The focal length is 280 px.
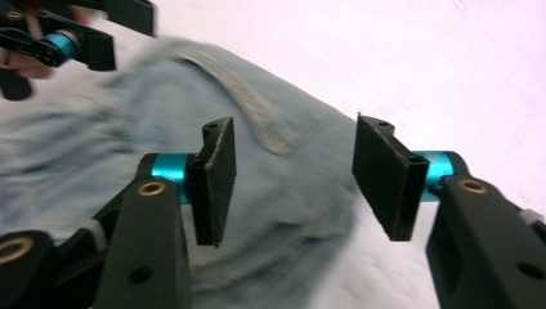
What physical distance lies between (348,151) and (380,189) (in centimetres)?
8.9

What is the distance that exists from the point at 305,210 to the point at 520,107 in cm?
14.7

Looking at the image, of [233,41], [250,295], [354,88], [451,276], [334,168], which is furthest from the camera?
[233,41]

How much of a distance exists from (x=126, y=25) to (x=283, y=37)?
131 millimetres

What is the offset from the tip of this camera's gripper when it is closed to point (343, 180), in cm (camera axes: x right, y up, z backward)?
(3.3, -0.9, -5.4)

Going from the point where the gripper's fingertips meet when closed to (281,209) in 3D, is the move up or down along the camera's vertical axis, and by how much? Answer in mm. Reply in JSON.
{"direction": "down", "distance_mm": 25}

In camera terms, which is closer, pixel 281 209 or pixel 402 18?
pixel 281 209

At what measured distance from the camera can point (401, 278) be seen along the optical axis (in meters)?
0.134

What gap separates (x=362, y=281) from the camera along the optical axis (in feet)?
0.448

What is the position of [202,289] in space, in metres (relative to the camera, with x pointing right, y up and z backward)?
(-0.037, -0.071, -0.148)

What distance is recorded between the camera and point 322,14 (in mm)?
267

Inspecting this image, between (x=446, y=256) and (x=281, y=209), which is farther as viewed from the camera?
(x=281, y=209)

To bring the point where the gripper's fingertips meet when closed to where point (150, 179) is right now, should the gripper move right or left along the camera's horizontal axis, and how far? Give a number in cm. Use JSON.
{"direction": "left", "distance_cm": 4.1}

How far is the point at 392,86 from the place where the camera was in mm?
200

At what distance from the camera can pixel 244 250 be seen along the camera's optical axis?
0.153 meters

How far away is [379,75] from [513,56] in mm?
90

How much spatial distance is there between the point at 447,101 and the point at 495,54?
57mm

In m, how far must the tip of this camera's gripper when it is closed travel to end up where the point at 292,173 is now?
0.062

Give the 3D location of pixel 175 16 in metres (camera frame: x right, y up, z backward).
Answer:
(-0.114, 0.162, -0.327)

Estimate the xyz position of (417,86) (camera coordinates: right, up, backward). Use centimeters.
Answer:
(10.2, 4.7, -19.6)

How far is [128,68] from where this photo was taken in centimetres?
28.3

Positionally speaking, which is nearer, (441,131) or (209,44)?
(441,131)

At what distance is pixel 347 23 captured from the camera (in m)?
0.252

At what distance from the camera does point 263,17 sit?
287 mm

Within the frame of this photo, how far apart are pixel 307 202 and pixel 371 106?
85 millimetres

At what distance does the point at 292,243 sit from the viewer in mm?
152

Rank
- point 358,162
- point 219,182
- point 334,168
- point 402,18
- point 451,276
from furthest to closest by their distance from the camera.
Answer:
point 402,18
point 334,168
point 358,162
point 219,182
point 451,276
